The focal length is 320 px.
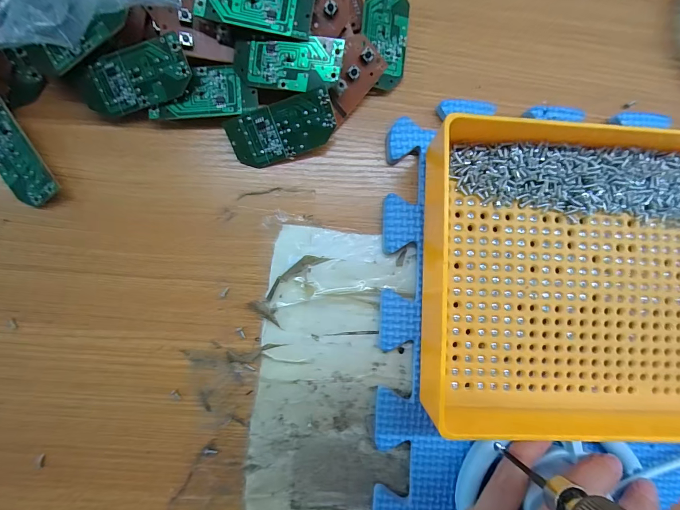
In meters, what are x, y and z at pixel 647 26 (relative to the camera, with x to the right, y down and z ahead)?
(0.203, -0.151, 0.212)

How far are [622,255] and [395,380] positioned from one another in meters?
0.145

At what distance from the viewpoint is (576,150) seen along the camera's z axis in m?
0.168

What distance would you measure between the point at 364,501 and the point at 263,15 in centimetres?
27.4

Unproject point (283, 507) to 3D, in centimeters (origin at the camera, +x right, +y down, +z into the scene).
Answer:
(-3.2, 14.1, 18.0)

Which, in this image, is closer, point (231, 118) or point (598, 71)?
point (231, 118)

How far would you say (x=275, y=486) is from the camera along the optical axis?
181mm

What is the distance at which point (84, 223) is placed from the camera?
0.187m

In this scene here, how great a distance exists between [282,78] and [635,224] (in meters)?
0.213

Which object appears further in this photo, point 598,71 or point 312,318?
point 598,71

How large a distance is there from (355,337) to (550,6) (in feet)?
0.798

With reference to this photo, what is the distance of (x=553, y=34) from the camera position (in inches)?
8.13

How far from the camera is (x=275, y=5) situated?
0.170 meters

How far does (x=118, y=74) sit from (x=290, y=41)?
0.309 ft

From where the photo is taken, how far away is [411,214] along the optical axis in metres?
0.185

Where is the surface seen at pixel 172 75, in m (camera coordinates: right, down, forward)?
(-0.091, -0.098, 0.175)

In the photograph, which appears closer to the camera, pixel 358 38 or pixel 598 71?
pixel 358 38

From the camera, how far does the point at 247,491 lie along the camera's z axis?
0.594 feet

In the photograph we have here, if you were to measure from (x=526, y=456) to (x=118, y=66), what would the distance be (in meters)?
0.293

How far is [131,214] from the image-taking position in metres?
0.186

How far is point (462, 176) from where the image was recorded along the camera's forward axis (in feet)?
0.573
